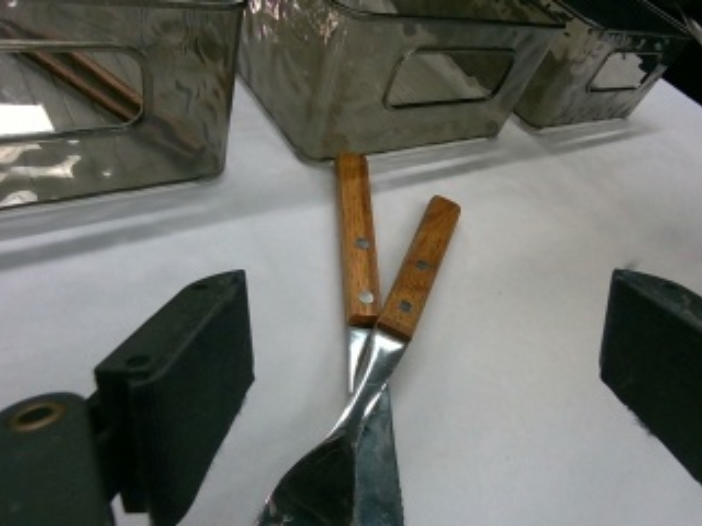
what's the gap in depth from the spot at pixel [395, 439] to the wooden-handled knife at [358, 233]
0.044 metres.
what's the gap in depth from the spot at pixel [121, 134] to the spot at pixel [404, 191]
0.072 metres.
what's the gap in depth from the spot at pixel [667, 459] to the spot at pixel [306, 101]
0.040 metres.
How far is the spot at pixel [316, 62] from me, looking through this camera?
0.200 metres.
